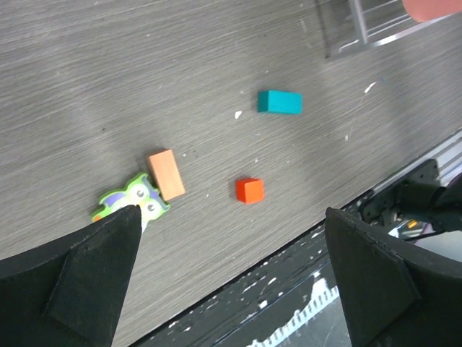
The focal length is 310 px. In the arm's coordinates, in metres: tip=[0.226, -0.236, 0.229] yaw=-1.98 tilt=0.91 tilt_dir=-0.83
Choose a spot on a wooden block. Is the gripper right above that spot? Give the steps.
Wooden block: at (162, 160)
Going straight down, the gripper lands at: (145, 180)
Gap right in the picture ≈ 0.015 m
Gap up in the picture ≈ 0.021 m
Picture right, in the arm's axes = (cos(yaw), sin(yaw)) = (cos(-1.98), sin(-1.98)) = (-0.398, -0.917)
Picture up, in the arm's axes = (-sin(yaw), cos(yaw)) = (0.917, -0.398)
Move = gap right × picture right + gap up × picture up = 0.015 × (-0.398, -0.917) + 0.021 × (0.917, -0.398) = (0.013, -0.022) m
Target = tip + move = (0.226, -0.236) + (0.013, -0.022) = (0.239, -0.258) m
Distance to move = √(0.013² + (-0.022)²) = 0.026 m
Lined up (within 0.02 m)? 0.026 ≥ 0.02, so no
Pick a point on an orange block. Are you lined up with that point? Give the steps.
Orange block: at (249, 186)
Going straight down, the gripper lands at: (145, 180)
Gap right in the picture ≈ 0.119 m
Gap up in the picture ≈ -0.010 m
Picture right, in the arm's axes = (cos(yaw), sin(yaw)) = (cos(-1.98), sin(-1.98)) = (-0.398, -0.917)
Picture up, in the arm's axes = (-sin(yaw), cos(yaw)) = (0.917, -0.398)
Move = gap right × picture right + gap up × picture up = 0.119 × (-0.398, -0.917) + (-0.010) × (0.917, -0.398) = (-0.057, -0.105) m
Target = tip + move = (0.226, -0.236) + (-0.057, -0.105) = (0.169, -0.341) m
Distance to move = √((-0.057)² + (-0.105)²) = 0.119 m
Lined up (within 0.02 m)? 0.119 ≥ 0.02, so no
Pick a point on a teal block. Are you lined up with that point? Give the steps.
Teal block: at (279, 101)
Going straight down, the gripper lands at: (145, 180)
Gap right in the picture ≈ 0.156 m
Gap up in the picture ≈ 0.092 m
Picture right, in the arm's axes = (cos(yaw), sin(yaw)) = (cos(-1.98), sin(-1.98)) = (-0.398, -0.917)
Picture up, in the arm's axes = (-sin(yaw), cos(yaw)) = (0.917, -0.398)
Move = gap right × picture right + gap up × picture up = 0.156 × (-0.398, -0.917) + 0.092 × (0.917, -0.398) = (0.022, -0.180) m
Target = tip + move = (0.226, -0.236) + (0.022, -0.180) = (0.248, -0.416) m
Distance to move = √(0.022² + (-0.180)²) = 0.181 m
Lined up (within 0.02 m)? 0.181 ≥ 0.02, so no
